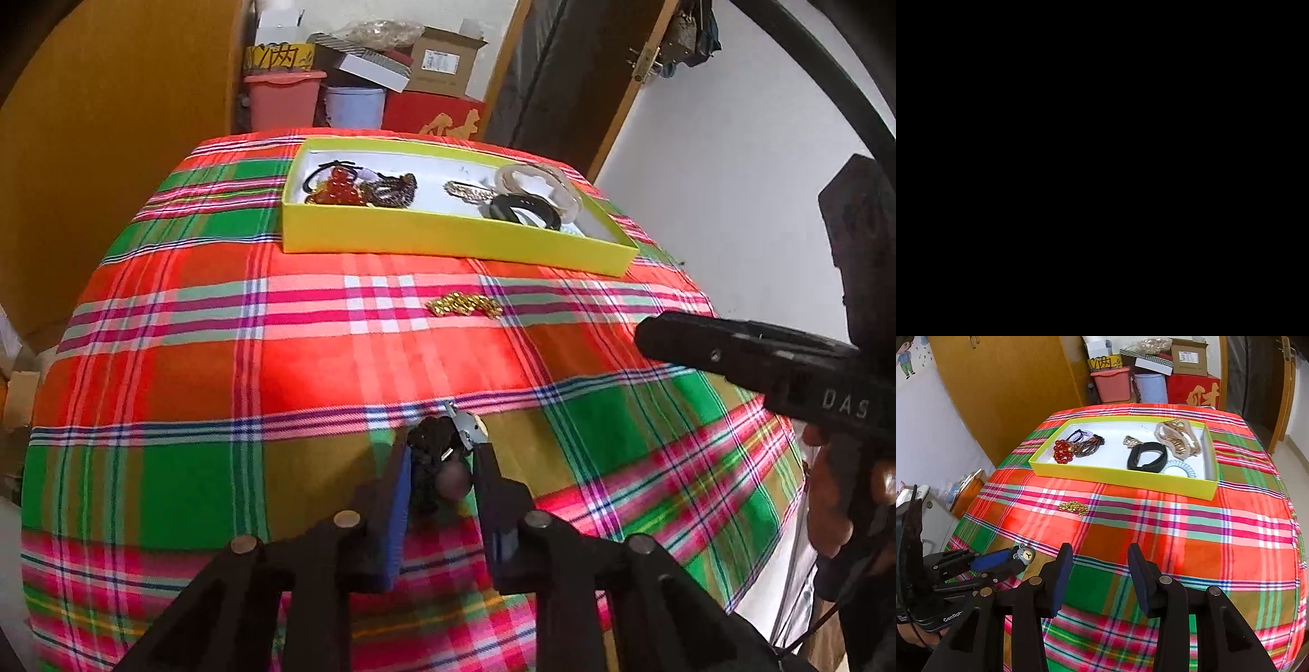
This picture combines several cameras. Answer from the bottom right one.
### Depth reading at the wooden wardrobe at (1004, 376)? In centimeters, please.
54.1 centimetres

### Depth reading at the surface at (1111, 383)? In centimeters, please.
77.7 centimetres

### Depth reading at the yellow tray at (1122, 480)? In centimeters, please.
21.5 centimetres

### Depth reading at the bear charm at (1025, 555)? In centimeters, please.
17.7 centimetres

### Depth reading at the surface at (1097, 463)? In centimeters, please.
26.4 centimetres

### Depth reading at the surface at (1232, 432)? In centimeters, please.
25.8 centimetres

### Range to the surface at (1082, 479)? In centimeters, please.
24.6 centimetres

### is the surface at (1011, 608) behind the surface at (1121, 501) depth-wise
no

